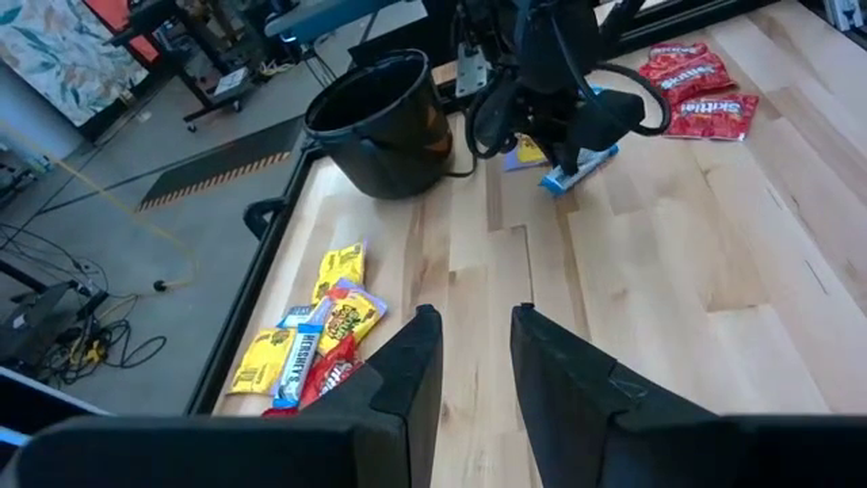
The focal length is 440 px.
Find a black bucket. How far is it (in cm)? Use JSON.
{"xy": [374, 119], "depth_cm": 47.7}
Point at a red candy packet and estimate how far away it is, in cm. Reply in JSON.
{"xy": [714, 117], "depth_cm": 45.3}
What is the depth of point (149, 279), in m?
2.538
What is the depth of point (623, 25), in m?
0.583
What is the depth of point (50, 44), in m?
4.569
